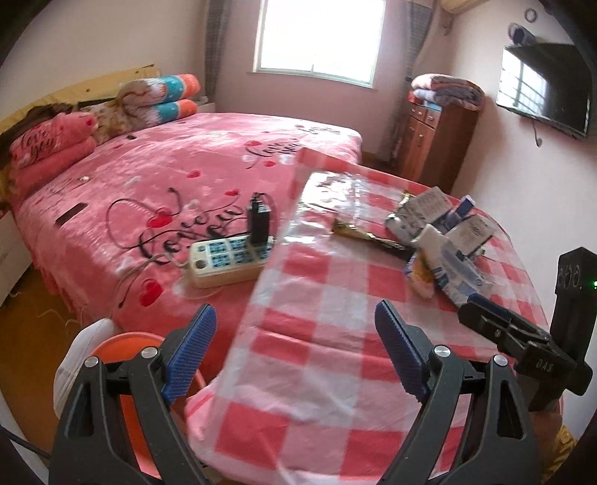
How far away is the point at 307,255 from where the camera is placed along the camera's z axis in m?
0.313

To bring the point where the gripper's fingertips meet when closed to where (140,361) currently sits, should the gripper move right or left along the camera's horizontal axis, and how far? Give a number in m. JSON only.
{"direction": "left", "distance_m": 0.055}

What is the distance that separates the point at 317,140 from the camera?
1120 mm

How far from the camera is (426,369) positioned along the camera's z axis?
62 millimetres

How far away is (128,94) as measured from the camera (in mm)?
1126

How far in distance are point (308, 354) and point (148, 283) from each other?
31.3cm

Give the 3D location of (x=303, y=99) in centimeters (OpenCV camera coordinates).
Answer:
(10.2, -166.5, 226.8)

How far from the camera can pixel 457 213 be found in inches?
13.12

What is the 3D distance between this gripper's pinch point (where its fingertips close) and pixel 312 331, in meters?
0.117

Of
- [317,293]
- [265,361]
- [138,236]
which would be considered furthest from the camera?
[138,236]

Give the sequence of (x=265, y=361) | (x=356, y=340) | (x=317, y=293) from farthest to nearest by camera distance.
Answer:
(x=317, y=293), (x=356, y=340), (x=265, y=361)

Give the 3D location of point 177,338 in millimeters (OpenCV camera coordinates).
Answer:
(-48, 38, 78)

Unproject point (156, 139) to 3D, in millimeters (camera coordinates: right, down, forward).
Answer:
(-787, -591, 1025)

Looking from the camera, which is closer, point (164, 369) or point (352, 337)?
point (164, 369)

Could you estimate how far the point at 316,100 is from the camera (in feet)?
7.351

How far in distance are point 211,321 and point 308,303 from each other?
0.544ft

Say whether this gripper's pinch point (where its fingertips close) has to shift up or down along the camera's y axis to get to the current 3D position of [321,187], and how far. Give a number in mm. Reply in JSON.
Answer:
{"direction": "up", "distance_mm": 151}

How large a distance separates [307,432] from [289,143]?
3.557ft

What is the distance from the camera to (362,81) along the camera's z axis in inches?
80.46

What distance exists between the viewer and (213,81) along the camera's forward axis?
2.196 m

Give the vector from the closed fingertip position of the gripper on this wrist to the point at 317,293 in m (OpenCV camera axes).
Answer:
(0.027, 0.024, 0.139)

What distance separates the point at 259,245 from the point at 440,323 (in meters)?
0.336

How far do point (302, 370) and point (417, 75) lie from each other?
2.701 meters

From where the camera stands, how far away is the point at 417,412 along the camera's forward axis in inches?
6.35

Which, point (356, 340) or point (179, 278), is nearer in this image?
point (356, 340)

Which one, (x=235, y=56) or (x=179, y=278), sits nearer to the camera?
(x=179, y=278)

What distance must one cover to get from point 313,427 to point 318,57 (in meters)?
2.979
